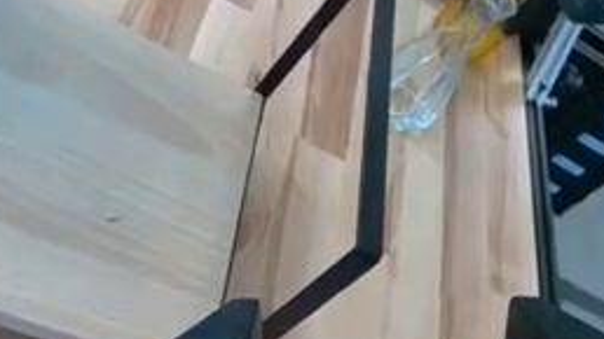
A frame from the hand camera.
Input: What depth would a depth sensor at the camera report for point (499, 279)?
Output: Close to 0.573 m.
Input: Find the depth of point (586, 139).
Output: 0.899 m.
Input: Which one is more in the foreground, point (242, 274) or point (420, 92)?
Output: Point (242, 274) is in front.
Input: Please tell me whether point (579, 115) or point (232, 326) is farther from the camera.
Output: Point (579, 115) is further.
Input: What's the spatial distance between point (364, 162) and point (579, 115)?
Output: They're about 0.668 m apart.
Input: Would point (364, 162) be more than 0.12 m from the camera in this shot?
Output: yes
Input: Give the 3D distance separating point (420, 92) and point (232, 326).
Output: approx 0.537 m
Input: What is the distance between point (499, 279) and point (586, 139), measured point to point?
Output: I get 0.396 m.
